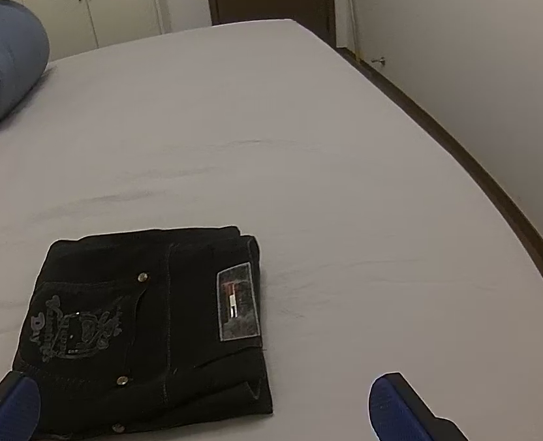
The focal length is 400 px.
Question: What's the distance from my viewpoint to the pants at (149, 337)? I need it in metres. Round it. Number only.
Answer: 0.31

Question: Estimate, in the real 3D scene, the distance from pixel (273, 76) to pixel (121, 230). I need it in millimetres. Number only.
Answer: 560

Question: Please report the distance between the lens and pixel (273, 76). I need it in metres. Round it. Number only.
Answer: 0.88

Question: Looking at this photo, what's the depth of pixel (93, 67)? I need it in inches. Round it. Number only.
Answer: 48

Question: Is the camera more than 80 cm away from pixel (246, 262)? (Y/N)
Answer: N

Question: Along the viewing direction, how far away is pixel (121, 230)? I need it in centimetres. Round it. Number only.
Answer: 49

